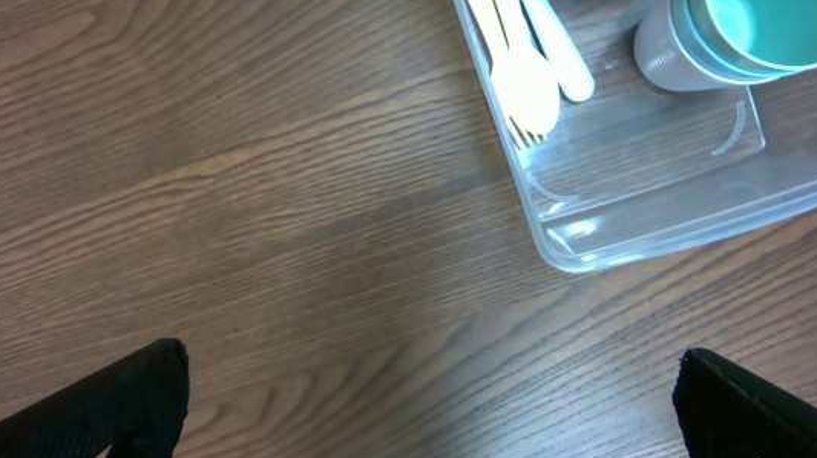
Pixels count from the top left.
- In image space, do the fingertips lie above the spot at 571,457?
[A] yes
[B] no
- [A]
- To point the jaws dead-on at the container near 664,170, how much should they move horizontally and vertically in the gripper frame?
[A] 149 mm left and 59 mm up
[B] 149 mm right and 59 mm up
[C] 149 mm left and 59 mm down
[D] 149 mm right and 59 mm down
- [D]
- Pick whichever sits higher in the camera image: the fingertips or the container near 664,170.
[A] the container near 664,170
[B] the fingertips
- [A]
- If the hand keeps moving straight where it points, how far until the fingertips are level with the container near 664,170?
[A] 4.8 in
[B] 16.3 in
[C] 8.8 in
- [C]
